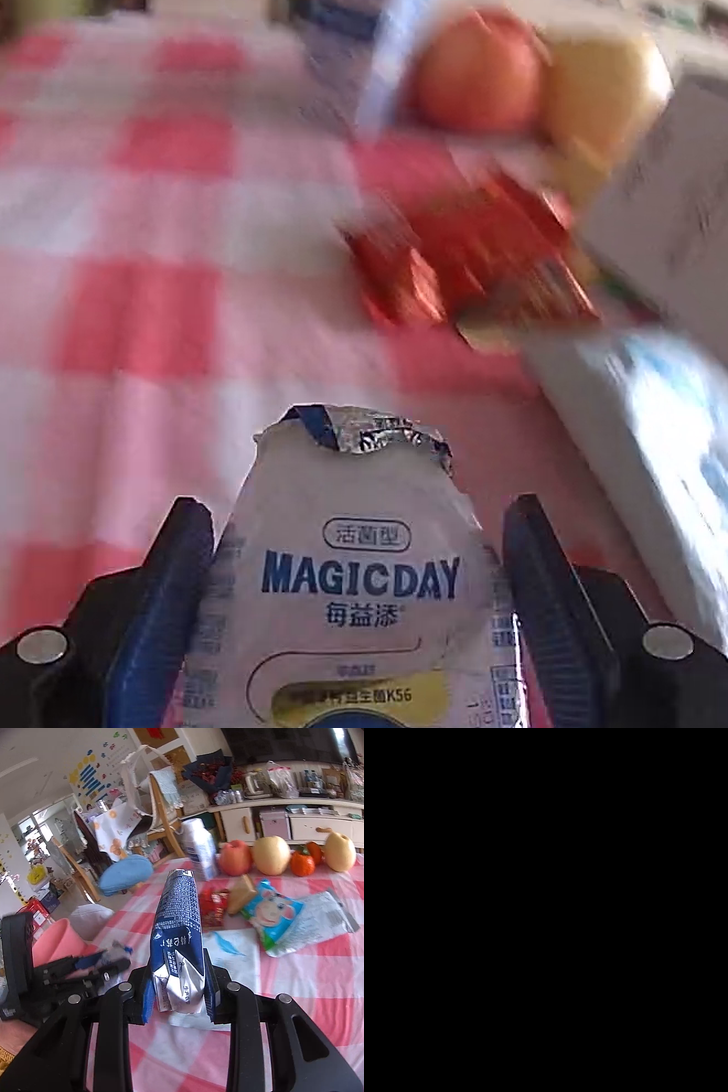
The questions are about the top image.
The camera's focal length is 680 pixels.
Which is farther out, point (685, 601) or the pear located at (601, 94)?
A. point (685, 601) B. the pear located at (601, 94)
B
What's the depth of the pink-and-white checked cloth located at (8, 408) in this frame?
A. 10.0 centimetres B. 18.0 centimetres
B
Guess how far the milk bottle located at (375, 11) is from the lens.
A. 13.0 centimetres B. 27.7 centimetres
B
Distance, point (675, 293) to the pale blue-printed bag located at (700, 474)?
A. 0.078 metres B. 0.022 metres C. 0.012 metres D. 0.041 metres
A
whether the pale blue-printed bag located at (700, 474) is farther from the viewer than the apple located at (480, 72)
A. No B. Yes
A
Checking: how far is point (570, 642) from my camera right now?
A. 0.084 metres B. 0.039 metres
A
